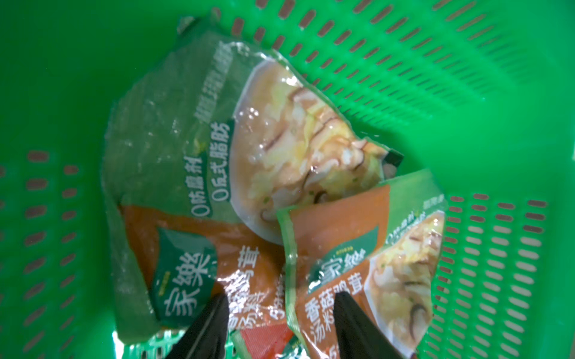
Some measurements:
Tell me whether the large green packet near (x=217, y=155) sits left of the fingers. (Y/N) Y
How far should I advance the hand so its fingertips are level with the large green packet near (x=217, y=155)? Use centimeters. 0.9 centimeters
